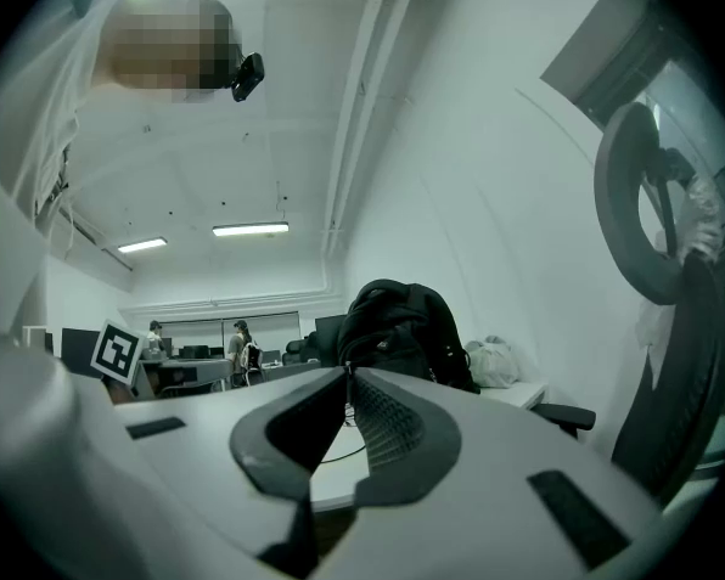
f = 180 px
How far is the backpack @ column 403, row 327 from where the picture was taken, in meters?

0.42 m

Quick one: point column 509, row 390 nearer the lens than point column 361, row 263? Yes or no?

yes

What is the depth separation between point column 499, row 189 and point column 313, row 236, the farther of the two, in meters?

2.94 m

how far apart the backpack @ column 403, row 327 and point column 232, row 175
Measure in meters.

2.93 m

Compare point column 232, row 175 with point column 211, row 263: which one is closer to the camera?

point column 232, row 175

Find out if point column 226, row 321 is farther than 2 m from the camera
Yes or no?

yes

